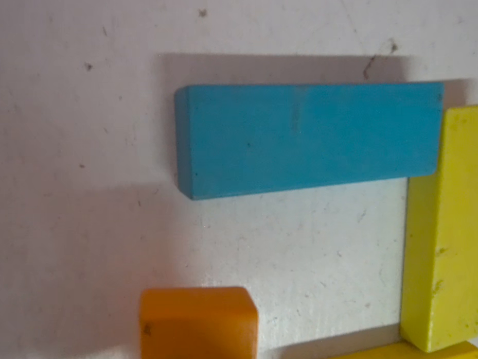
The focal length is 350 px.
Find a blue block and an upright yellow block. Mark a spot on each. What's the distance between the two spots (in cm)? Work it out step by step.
Blue block: pixel (311, 139), depth ≈ 10.0 cm
Upright yellow block: pixel (453, 229), depth ≈ 12.5 cm
Offset in the image plane ≈ 6.5 cm
Depth offset = 12.5 − 10.0 = 2.5 cm
Distance = √(offset in the image plane² + depth offset²) = √(6.5² + 2.5²) = 7.0 cm
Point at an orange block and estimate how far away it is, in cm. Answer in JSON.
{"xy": [198, 332], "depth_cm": 7.9}
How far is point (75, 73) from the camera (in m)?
0.092
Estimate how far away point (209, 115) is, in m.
0.091
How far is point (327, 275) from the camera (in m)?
0.129
